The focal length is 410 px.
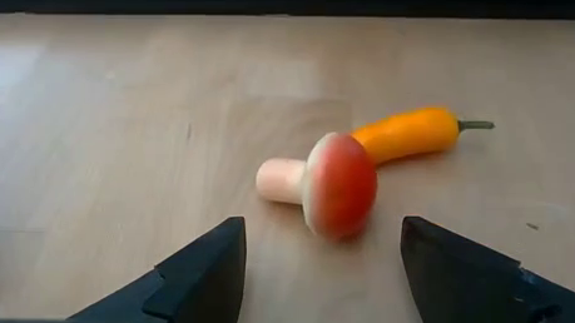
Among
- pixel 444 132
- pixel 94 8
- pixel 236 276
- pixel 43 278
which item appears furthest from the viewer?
pixel 94 8

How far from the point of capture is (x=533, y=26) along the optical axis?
19.2 centimetres

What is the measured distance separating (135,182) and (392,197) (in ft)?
0.273

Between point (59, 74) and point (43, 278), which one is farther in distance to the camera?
point (59, 74)

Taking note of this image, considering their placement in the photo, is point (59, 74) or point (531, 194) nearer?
point (531, 194)

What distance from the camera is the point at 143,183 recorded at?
133 mm

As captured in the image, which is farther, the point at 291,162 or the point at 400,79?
the point at 400,79

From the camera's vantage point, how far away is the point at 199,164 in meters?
0.138

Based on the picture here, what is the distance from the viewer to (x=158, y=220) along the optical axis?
12.3 centimetres

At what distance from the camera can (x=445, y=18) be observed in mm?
199

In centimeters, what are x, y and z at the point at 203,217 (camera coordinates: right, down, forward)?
(-2.6, 1.7, 12.3)

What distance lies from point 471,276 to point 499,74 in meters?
0.123

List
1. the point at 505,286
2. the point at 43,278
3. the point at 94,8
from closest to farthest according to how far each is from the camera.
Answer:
1. the point at 505,286
2. the point at 43,278
3. the point at 94,8

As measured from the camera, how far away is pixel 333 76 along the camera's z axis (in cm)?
16.9

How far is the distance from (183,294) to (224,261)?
0.018m

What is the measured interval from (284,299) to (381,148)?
0.057 m

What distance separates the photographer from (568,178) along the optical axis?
13.0 centimetres

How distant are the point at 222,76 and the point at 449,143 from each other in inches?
3.71

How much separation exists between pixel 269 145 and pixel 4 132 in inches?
3.99

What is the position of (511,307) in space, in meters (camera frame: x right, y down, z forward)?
(0.035, 0.023, 0.062)

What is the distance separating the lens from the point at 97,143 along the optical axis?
0.147 m

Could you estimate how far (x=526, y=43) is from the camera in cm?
18.4

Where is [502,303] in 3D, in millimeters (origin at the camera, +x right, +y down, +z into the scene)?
(35, 23, 64)
